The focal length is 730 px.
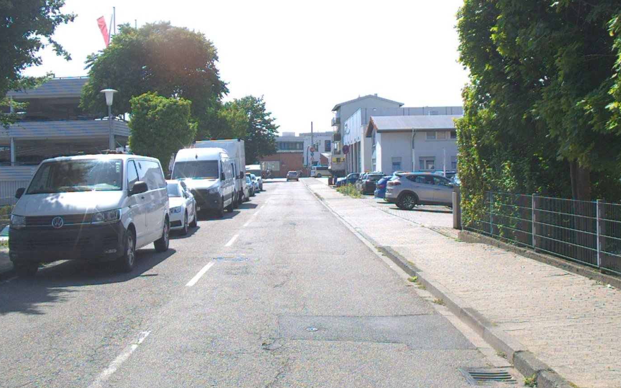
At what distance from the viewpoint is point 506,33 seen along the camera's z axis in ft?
37.8

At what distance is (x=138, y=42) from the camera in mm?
48102

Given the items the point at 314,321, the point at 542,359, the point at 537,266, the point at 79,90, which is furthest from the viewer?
the point at 79,90

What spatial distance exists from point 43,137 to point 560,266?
166 ft

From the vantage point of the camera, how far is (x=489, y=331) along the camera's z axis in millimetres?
7174

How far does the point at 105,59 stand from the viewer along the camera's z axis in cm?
4910

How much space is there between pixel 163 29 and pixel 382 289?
43.2 metres

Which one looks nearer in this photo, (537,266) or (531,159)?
(537,266)

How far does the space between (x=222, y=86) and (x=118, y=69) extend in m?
7.50

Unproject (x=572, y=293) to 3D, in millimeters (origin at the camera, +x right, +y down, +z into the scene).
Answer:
(3075, 1107, 8571)

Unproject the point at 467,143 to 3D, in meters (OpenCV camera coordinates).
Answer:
(3.43, -1.06, 15.85)

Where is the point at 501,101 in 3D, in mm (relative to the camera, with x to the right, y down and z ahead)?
(3502, -1616, 13331)

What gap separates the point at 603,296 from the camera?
8.26 metres

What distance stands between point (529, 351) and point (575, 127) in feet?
16.3

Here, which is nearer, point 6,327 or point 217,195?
point 6,327

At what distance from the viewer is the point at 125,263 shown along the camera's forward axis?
11844 millimetres

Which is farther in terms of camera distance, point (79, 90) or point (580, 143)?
point (79, 90)

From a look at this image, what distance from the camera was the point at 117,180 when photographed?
13.4 meters

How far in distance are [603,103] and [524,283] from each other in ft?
8.05

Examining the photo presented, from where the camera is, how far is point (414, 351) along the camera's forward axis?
258 inches

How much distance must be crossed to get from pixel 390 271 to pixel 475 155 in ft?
13.7

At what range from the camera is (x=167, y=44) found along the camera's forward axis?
4900 cm

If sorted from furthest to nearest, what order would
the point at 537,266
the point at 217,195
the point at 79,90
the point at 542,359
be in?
the point at 79,90 > the point at 217,195 > the point at 537,266 > the point at 542,359
